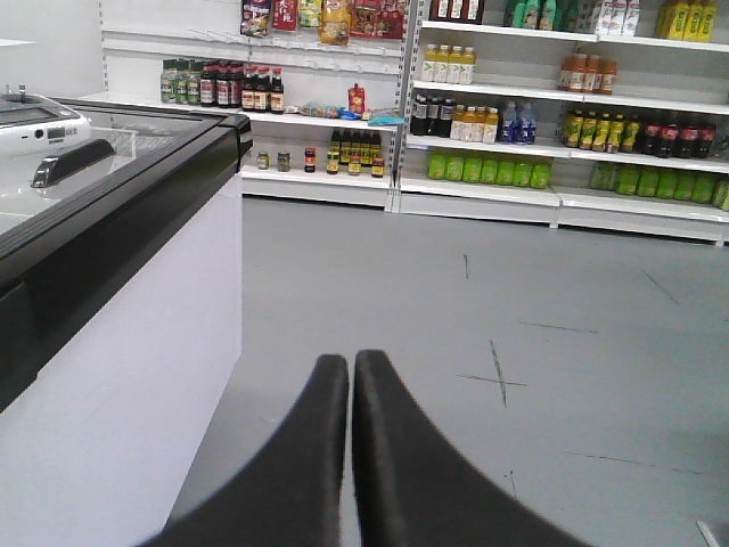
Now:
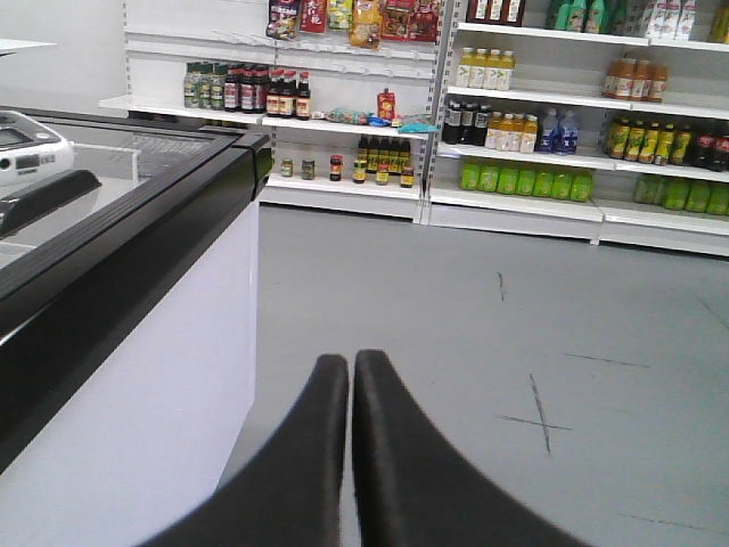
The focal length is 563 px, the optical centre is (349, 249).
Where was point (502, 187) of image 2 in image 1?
[467, 176]
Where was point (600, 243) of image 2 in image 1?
[559, 226]
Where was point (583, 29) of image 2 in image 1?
[538, 26]
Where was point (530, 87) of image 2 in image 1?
[490, 81]
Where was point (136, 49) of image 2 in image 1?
[112, 47]
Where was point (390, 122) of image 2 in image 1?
[360, 115]
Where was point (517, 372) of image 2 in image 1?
[478, 339]
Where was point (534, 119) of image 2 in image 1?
[495, 111]
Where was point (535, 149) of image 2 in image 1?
[497, 140]
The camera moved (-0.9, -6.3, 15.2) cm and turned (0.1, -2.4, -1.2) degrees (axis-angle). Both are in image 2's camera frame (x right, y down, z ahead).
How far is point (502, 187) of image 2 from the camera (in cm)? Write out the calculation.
In image 1: (467, 176)
Lens distortion: small
Corrected for the turn = (467, 176) rotated by (-0.1, 2.4, 1.2) degrees = (493, 179)
Disparity in x = 493 - 502 = -9 px, too small to triangulate
Depth ~ 311.1 cm
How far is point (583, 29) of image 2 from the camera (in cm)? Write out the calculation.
In image 1: (538, 26)
Lens distortion: small
Corrected for the turn = (538, 26) rotated by (-0.1, 2.4, 1.2) degrees = (569, 28)
Disparity in x = 569 - 583 = -14 px
Pixels from centre = 569 - 349 = 220 px
Depth = (focal length * move right - pixels from centre * move ahead) / disparity = (563 * (-0.9) - 220 * 15.2) / (-14) = (-506.7 - 3344) / (-14) = -3850.7 / (-14) = 275.1 cm
